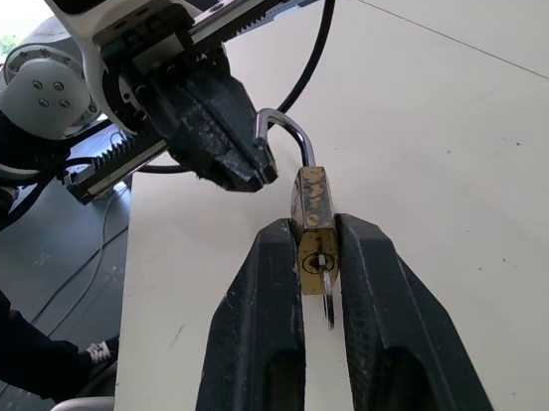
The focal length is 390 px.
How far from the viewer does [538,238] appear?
223mm

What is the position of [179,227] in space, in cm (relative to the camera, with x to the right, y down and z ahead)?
(-8.3, 2.0, 34.5)

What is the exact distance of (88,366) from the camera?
3.425 ft

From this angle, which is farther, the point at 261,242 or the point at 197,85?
the point at 197,85

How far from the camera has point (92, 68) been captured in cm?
15.4

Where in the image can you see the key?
(326,295)

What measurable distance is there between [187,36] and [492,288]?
197mm

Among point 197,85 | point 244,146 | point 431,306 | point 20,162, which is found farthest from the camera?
point 20,162

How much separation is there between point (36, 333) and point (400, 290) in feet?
3.64

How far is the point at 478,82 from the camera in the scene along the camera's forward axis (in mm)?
352

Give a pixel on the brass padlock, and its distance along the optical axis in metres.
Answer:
(313, 218), 0.095 metres

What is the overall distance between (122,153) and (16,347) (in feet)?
3.24

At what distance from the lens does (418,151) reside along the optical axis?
0.31 m

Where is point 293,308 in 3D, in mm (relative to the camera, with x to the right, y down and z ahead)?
(3, 17, 66)

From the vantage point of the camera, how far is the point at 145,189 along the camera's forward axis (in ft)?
1.35

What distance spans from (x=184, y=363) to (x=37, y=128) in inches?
6.81

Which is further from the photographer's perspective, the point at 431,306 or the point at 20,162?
the point at 20,162

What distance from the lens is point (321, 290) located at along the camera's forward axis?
0.321ft

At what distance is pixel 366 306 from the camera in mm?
68
